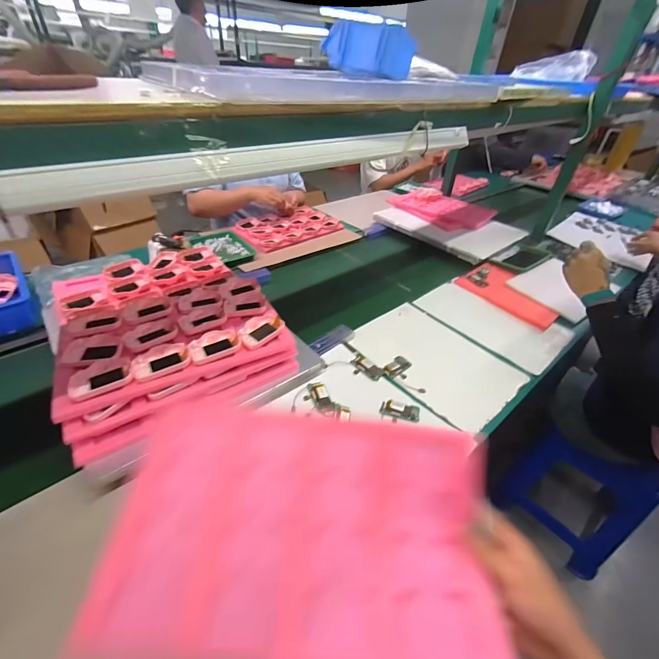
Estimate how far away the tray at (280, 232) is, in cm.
125.0
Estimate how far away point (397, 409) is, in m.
0.634
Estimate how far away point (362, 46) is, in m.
0.667
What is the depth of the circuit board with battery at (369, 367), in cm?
72.4
